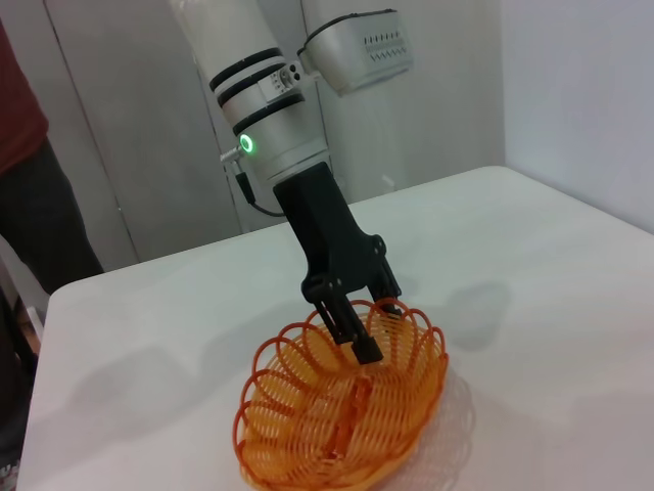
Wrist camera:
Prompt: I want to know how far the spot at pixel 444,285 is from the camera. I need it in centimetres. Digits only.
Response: 59.7

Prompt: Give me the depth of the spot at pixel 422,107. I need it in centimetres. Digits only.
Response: 124.9

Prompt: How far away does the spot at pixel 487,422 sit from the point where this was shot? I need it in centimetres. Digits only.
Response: 42.8

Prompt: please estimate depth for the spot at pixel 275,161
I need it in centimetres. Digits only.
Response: 38.7

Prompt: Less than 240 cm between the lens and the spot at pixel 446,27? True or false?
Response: True

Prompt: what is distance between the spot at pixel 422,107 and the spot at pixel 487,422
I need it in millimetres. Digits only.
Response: 916

